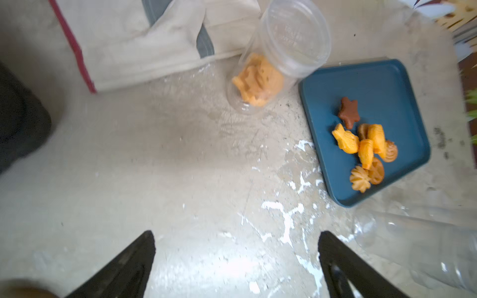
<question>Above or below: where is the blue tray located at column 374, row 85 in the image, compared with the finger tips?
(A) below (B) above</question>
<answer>(B) above</answer>
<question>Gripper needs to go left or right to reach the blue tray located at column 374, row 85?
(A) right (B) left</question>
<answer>(A) right</answer>
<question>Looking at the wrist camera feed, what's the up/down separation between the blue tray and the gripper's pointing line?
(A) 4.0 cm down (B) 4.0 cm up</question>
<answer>(B) 4.0 cm up</answer>
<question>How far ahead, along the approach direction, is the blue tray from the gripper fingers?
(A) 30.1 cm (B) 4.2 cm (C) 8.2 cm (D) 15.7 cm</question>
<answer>(A) 30.1 cm</answer>
